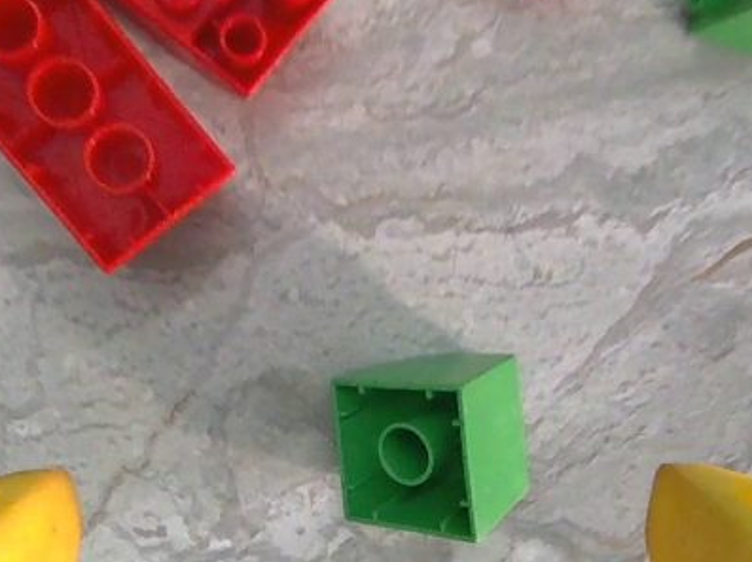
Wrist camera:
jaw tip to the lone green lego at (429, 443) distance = 6cm
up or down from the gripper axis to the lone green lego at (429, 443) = down
